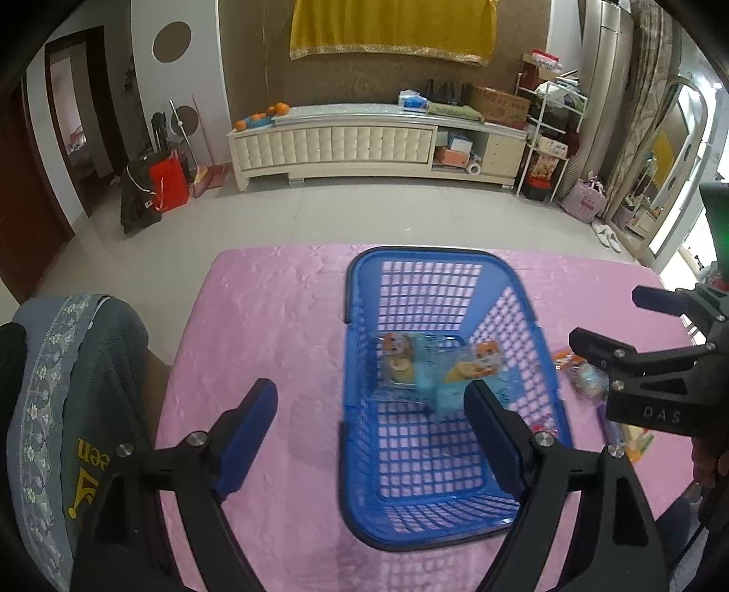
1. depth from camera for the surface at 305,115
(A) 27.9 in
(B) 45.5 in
B
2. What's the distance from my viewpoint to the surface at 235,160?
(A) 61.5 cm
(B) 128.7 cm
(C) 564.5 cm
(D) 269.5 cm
B
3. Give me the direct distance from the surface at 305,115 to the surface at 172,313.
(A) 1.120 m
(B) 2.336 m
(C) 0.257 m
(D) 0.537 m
A
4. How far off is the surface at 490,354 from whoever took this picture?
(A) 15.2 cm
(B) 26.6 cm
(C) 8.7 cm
B
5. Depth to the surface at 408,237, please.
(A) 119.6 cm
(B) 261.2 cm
A
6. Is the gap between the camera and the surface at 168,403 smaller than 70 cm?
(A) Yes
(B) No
A
